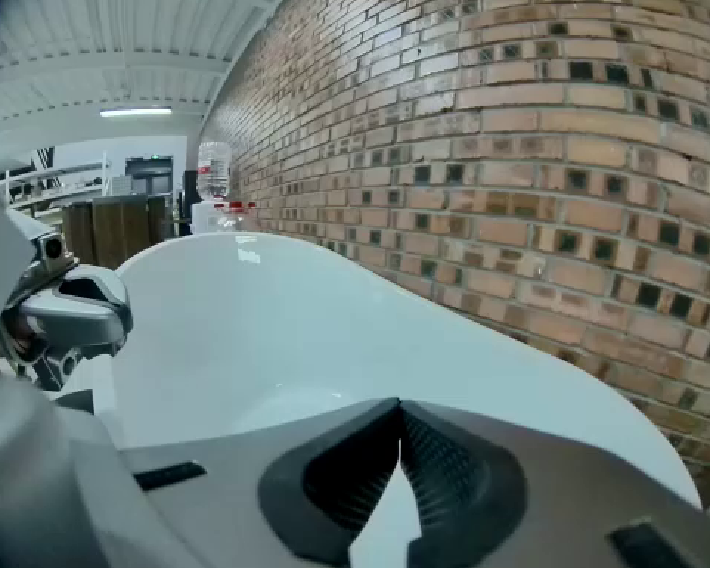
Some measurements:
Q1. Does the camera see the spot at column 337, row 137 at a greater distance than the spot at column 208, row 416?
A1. yes

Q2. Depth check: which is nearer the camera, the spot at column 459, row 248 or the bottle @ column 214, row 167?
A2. the spot at column 459, row 248

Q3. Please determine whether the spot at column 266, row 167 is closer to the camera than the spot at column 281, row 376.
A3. no

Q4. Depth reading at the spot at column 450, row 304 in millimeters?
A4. ~511 mm

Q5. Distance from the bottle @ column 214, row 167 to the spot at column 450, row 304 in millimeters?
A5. ~1839 mm

